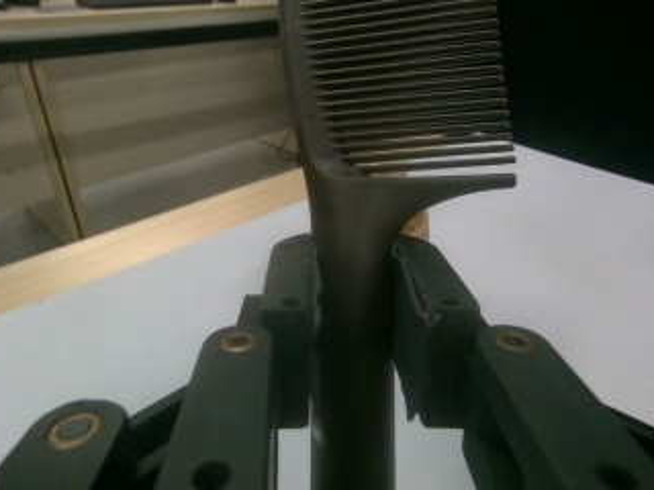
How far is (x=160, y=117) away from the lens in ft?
4.737

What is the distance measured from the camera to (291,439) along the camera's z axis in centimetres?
23.7

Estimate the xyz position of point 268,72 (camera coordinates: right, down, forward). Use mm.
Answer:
(-222, -654, 1672)

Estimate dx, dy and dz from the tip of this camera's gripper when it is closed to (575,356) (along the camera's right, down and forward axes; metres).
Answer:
(0.160, 0.067, 0.187)

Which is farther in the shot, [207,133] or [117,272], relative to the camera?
[207,133]

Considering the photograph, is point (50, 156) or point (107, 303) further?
point (50, 156)

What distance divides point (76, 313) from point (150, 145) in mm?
1286

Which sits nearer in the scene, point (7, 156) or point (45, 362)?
point (45, 362)

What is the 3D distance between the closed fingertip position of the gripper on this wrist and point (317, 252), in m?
0.022

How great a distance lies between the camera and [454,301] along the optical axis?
3.06 inches

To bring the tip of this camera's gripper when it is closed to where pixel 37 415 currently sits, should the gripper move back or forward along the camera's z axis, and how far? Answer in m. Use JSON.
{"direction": "forward", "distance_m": 0.123}

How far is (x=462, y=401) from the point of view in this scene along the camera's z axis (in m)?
0.077

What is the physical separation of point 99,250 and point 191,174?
5.367 feet

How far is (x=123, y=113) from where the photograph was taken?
4.428 feet

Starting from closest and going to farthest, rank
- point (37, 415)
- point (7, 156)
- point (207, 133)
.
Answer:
point (37, 415)
point (7, 156)
point (207, 133)

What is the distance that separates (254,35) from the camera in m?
1.173

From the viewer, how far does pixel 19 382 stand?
25.3cm

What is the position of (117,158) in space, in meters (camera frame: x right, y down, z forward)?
(-0.675, -0.279, 1.397)

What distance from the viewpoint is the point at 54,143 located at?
4.026 ft

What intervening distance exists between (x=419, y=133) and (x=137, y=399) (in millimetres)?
231

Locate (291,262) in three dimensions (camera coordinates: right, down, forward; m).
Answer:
(-0.007, 0.004, 0.092)

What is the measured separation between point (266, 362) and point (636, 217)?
52.6cm

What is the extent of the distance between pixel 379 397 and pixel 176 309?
0.832ft

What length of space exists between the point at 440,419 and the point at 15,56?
1.020 m

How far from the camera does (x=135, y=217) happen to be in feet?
5.340

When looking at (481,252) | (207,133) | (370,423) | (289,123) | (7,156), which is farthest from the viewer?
(289,123)

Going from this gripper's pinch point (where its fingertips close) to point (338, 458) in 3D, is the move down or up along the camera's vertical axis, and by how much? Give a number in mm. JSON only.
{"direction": "down", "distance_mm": 35}
